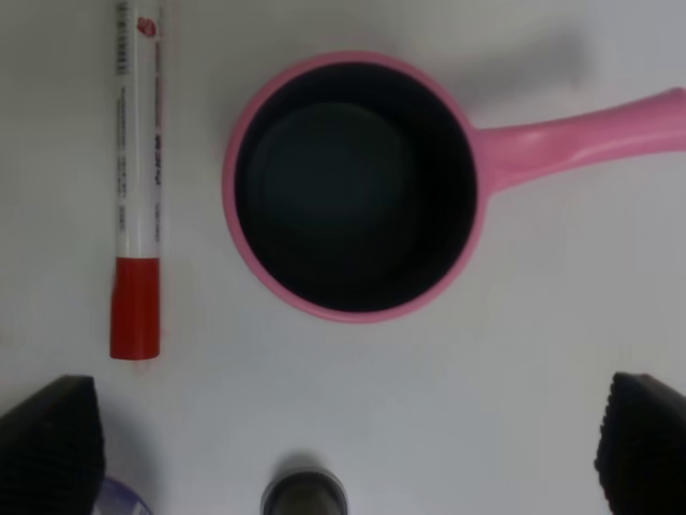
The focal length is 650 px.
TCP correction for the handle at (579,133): 76 mm to the right / 29 mm up
